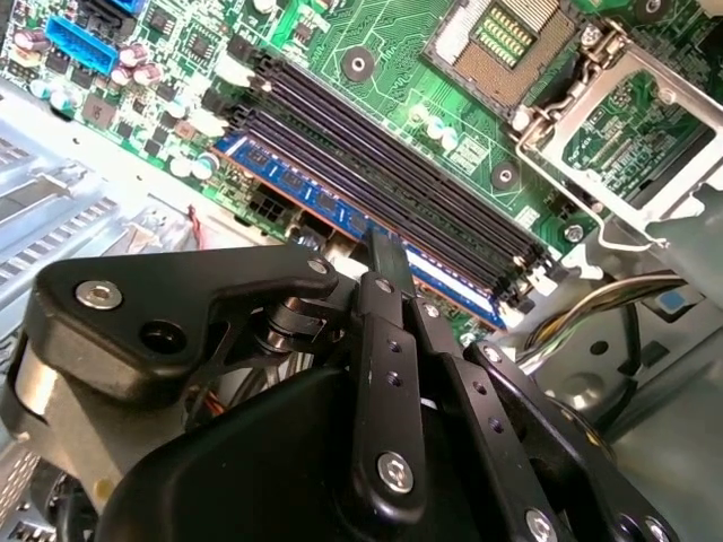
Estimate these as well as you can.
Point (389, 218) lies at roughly 19.2 centimeters from the camera.
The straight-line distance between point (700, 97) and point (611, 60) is 3.3 centimeters.
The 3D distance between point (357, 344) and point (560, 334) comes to 16.2 centimeters.
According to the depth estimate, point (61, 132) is 18.9 centimeters from the camera.
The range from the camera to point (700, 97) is 15.8 centimeters.
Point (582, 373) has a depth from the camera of 25.3 centimeters.
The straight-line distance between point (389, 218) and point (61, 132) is 14.5 centimeters.
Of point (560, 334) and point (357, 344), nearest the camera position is point (357, 344).
